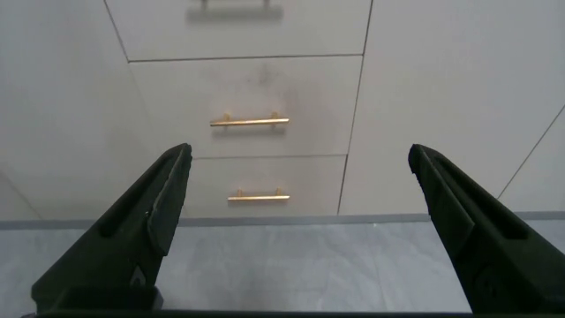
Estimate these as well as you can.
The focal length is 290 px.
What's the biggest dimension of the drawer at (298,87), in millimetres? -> Approx. 391 millimetres
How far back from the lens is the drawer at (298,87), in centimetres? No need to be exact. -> Approx. 52 centimetres
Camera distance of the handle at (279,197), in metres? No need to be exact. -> Approx. 0.69 metres
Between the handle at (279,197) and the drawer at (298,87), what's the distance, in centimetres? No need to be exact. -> Approx. 28 centimetres
